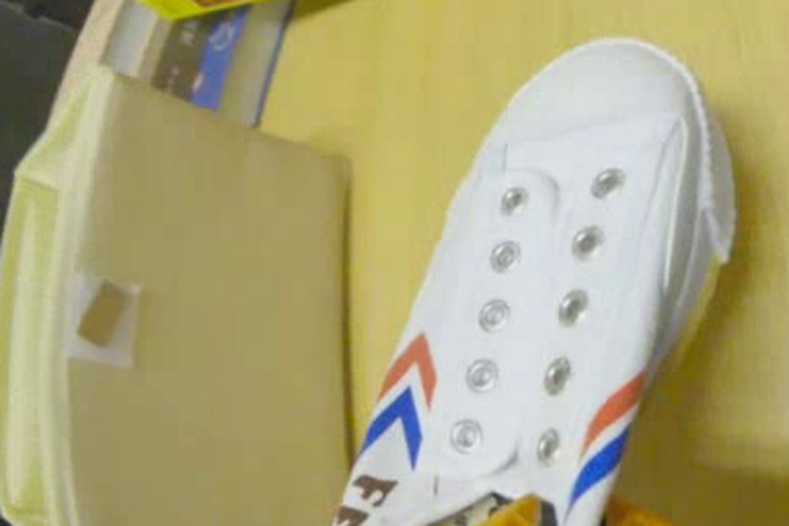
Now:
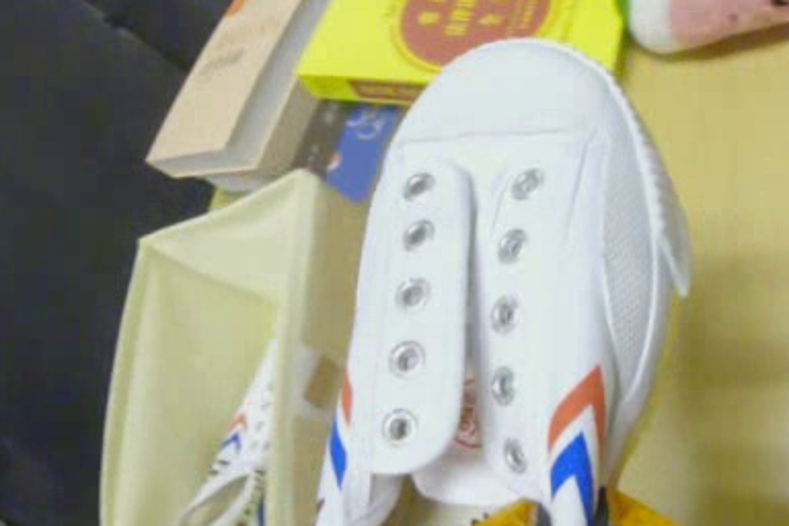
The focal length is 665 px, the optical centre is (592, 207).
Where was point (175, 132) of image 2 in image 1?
[64, 90]
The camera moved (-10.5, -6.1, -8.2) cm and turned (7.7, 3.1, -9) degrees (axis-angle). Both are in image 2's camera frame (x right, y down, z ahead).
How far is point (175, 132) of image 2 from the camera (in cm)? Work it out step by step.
Match in image 1: (64, 90)
Lens distortion: too large to triangulate
Depth by eye ≈ 54.3 cm
